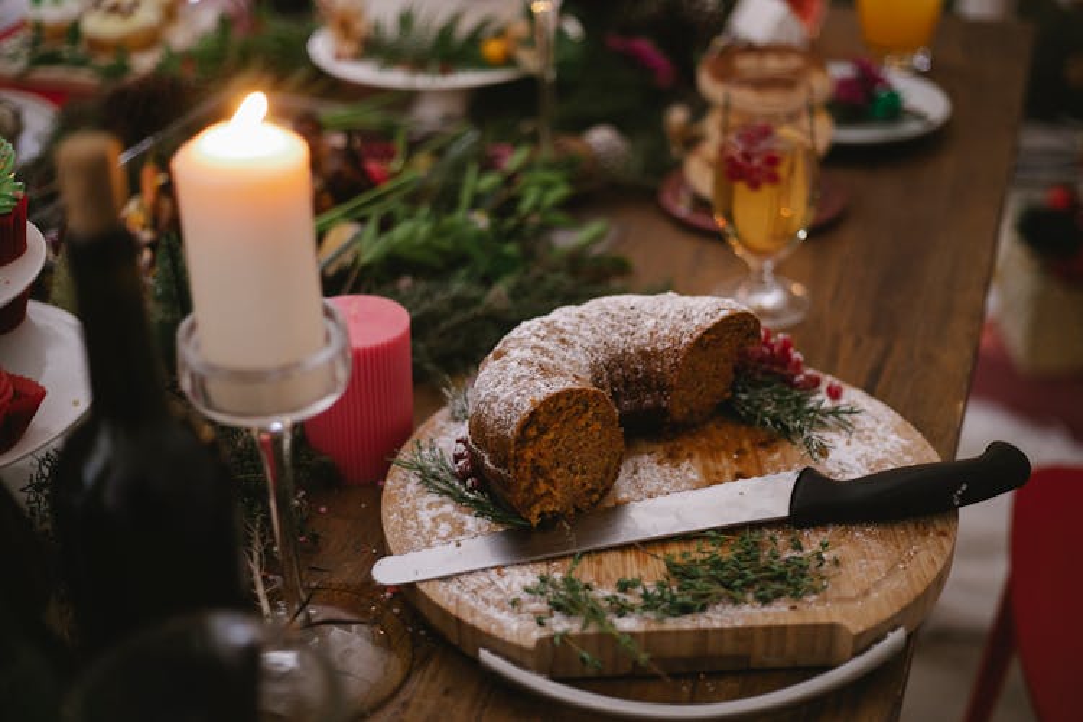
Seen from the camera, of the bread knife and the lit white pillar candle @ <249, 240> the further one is the bread knife.
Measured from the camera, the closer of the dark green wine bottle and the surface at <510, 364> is the dark green wine bottle.
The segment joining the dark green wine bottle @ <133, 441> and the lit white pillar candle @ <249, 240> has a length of 9.9 centimeters.
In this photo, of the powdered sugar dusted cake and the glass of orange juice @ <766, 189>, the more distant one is the glass of orange juice.
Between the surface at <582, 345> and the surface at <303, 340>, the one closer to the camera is the surface at <303, 340>.
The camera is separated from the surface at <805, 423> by 104.4 centimeters.
